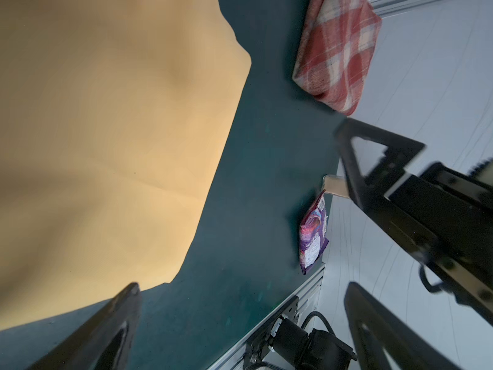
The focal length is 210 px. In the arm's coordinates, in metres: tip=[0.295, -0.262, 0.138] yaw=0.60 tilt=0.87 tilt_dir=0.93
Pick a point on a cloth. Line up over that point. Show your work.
Cloth: at (342, 23)
Spot straight below the gripper: (126, 220)
Error right in the image ≈ 0.331 m
Error up in the image ≈ 0.228 m
Image right, in the arm's axes = (cos(yaw), sin(yaw)) = (cos(0.60), sin(0.60)) = (0.825, 0.565)
Image up, in the arm's axes = (-sin(yaw), cos(yaw)) = (-0.565, 0.825)
Move = error right × image right + error up × image up = 0.331 × (0.825, 0.565) + 0.228 × (-0.565, 0.825) = (0.144, 0.375) m
New position = tip + move = (0.295, -0.262) + (0.144, 0.375) = (0.439, 0.113) m
Distance to move = √(0.144² + 0.375²) = 0.402 m
Lined up before moving (within 0.02 m)? 0.402 ≥ 0.02, so no
